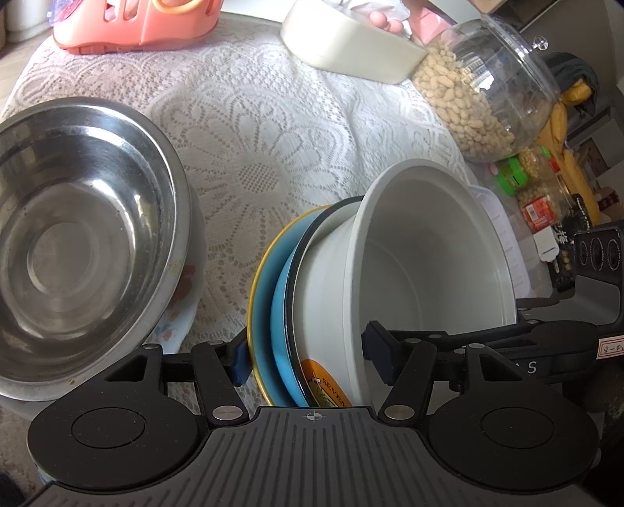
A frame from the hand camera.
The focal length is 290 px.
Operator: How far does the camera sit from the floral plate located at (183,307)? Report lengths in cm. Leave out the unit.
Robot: 12.6
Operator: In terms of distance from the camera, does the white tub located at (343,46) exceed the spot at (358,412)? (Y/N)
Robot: Y
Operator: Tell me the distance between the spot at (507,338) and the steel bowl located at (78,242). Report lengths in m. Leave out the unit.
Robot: 0.248
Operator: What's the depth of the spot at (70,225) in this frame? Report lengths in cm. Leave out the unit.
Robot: 13.4
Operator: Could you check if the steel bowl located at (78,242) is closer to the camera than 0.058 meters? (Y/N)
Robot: N
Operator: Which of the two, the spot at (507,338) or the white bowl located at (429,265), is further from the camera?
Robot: white bowl located at (429,265)
